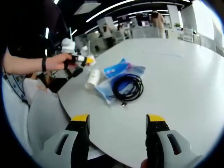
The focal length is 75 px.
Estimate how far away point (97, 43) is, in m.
3.752
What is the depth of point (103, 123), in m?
0.191
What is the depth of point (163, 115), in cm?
15.1
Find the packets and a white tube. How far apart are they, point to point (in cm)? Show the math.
Packets: at (117, 70), depth ≈ 34.5 cm
White tube: at (93, 78), depth ≈ 30.3 cm
Difference in the image plane ≈ 11.2 cm
Depth difference = 34.5 - 30.3 = 4.2 cm
Distance = √(difference in the image plane² + depth difference²) = √(11.2² + 4.2²) = 12.0 cm
